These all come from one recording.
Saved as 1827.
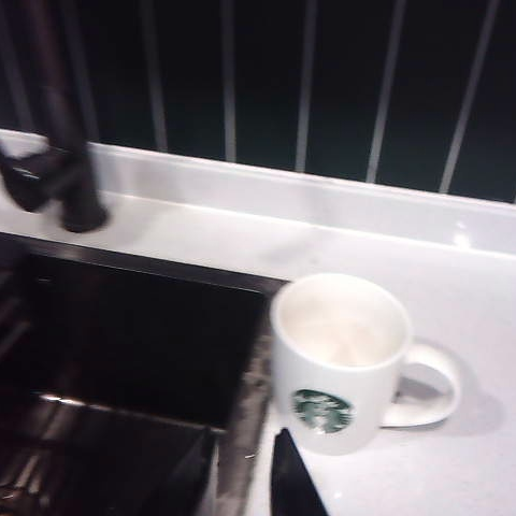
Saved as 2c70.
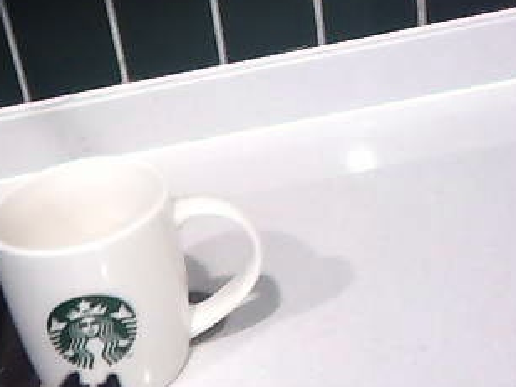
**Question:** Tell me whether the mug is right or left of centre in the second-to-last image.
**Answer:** right

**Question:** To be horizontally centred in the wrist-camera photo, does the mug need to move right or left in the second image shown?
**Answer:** right

